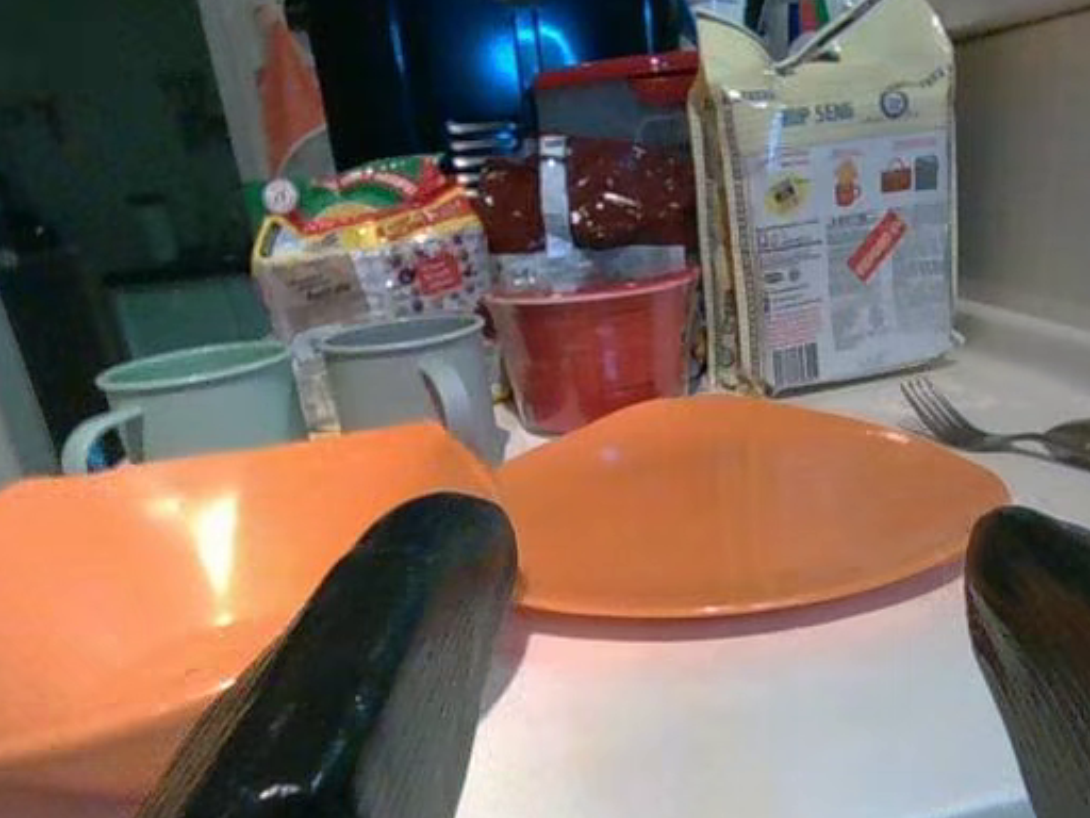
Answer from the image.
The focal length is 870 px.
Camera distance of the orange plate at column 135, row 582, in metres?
0.288 metres

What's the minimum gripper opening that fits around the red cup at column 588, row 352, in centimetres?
6.9 centimetres

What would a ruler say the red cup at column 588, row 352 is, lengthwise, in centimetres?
9.9 centimetres

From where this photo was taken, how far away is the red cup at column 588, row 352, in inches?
18.2 inches

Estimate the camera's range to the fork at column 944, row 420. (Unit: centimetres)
43.8 centimetres

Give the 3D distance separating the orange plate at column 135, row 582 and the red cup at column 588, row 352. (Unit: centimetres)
24.2 centimetres

